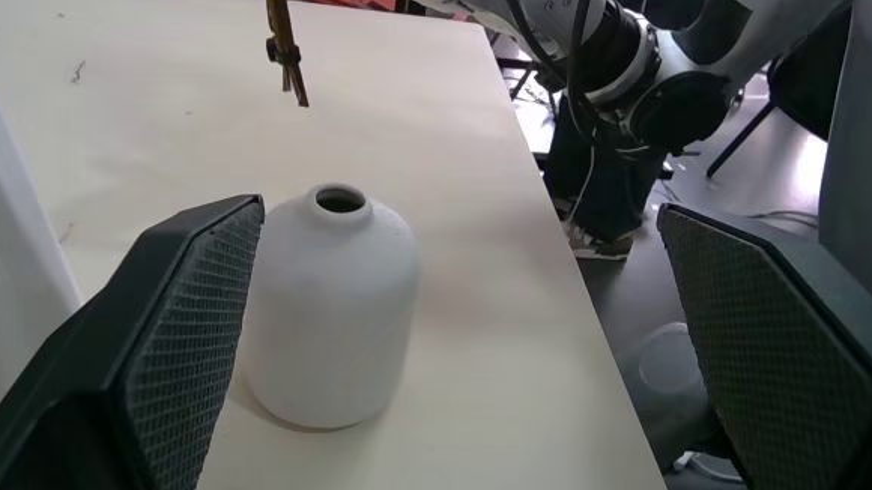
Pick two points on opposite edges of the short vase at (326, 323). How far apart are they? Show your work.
True size ≈ 9.7 cm
Edge pixels: (306, 427), (354, 187)
Size in pixels = √((354 − 306)² + (427 − 187)²) = 245 px
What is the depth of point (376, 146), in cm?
44.2
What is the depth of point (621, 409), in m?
0.27
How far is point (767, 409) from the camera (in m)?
0.07
